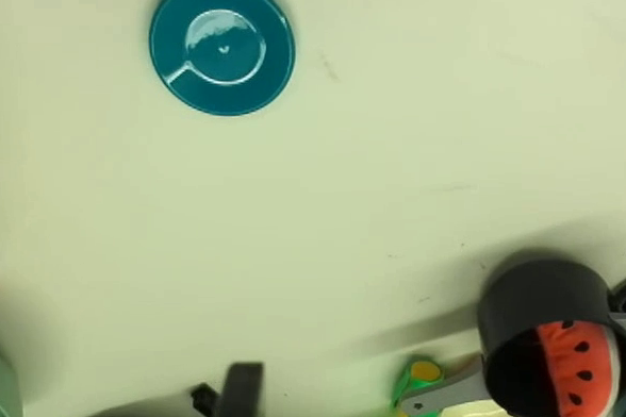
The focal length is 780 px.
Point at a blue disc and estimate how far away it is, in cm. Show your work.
Location: (219, 43)
Edge pixels: (150, 46), (294, 46)
Span in pixels = 294 - 150 = 144 px
Physical span ~ 9.7 cm
Depth = focal length * physical span / span in pixels = 780 * 9.7 / 144 = 52.5 cm
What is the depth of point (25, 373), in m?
0.726
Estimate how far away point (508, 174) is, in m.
0.586
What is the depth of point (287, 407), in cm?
74.4
